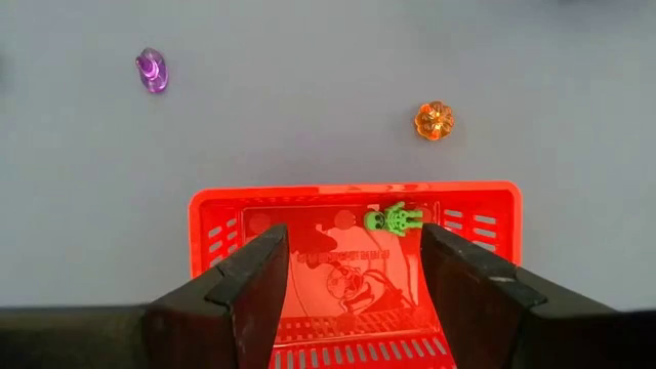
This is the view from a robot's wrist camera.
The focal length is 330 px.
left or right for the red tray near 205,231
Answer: left
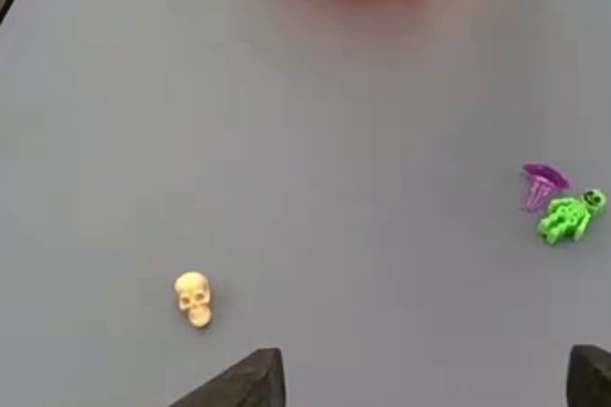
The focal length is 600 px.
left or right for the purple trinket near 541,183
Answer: right
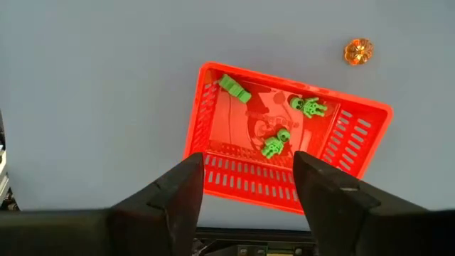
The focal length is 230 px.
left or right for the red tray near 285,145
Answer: right
